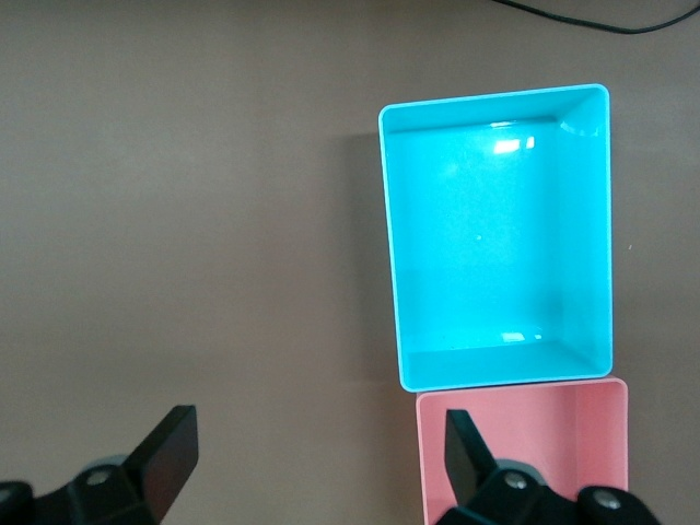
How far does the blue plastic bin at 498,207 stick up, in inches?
3.7 in.
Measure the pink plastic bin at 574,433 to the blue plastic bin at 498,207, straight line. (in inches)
13.1 in.
